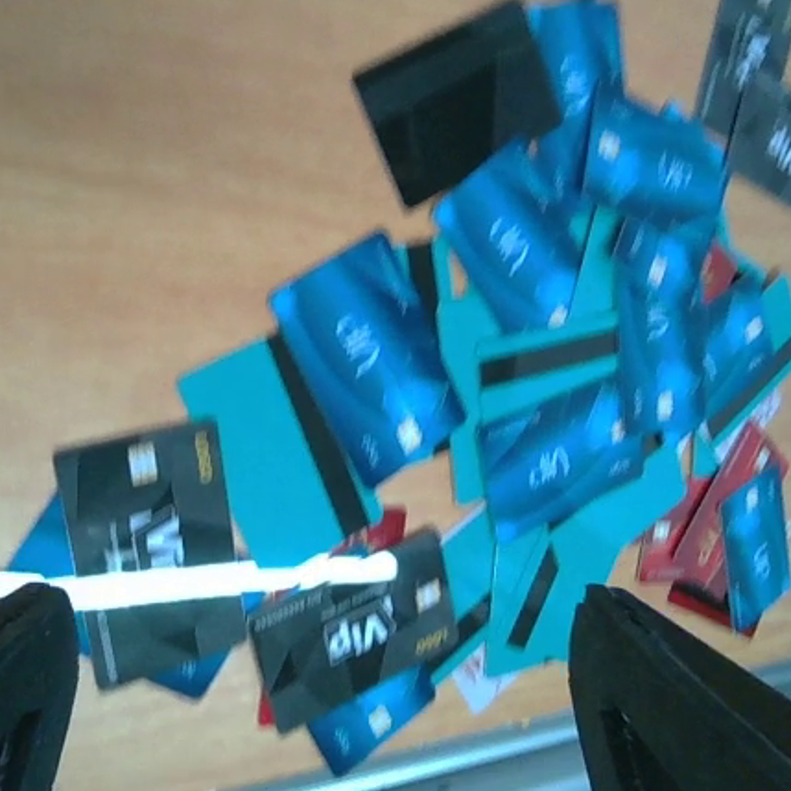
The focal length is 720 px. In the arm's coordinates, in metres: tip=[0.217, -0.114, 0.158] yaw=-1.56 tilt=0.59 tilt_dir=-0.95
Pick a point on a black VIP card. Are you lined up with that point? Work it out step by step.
Black VIP card: at (330, 640)
Where the gripper would land: (95, 420)
Gap right in the picture ~ 0.084 m
Gap up in the picture ~ -0.092 m
Picture right, in the arm's axes = (cos(yaw), sin(yaw)) = (cos(-1.56), sin(-1.56)) = (0.011, -1.000)
Picture up, in the arm's axes = (-sin(yaw), cos(yaw)) = (1.000, 0.011)
Move = gap right * picture right + gap up * picture up = 0.084 * (0.011, -1.000) + (-0.092) * (1.000, 0.011) = (-0.091, -0.085) m
Goal = tip + move = (0.217, -0.114) + (-0.091, -0.085) = (0.126, -0.199) m
Distance to move = sqrt((-0.091)**2 + (-0.085)**2) = 0.125 m
Lined up (within 0.02 m)? 0.125 >= 0.02, so no
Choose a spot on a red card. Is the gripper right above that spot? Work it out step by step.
Red card: at (699, 557)
Where the gripper would land: (95, 420)
Gap right in the picture ~ 0.297 m
Gap up in the picture ~ -0.095 m
Picture right, in the arm's axes = (cos(yaw), sin(yaw)) = (cos(-1.56), sin(-1.56)) = (0.011, -1.000)
Picture up, in the arm's axes = (-sin(yaw), cos(yaw)) = (1.000, 0.011)
Move = gap right * picture right + gap up * picture up = 0.297 * (0.011, -1.000) + (-0.095) * (1.000, 0.011) = (-0.092, -0.298) m
Goal = tip + move = (0.217, -0.114) + (-0.092, -0.298) = (0.125, -0.412) m
Distance to move = sqrt((-0.092)**2 + (-0.298)**2) = 0.312 m
Lined up (within 0.02 m)? 0.312 >= 0.02, so no
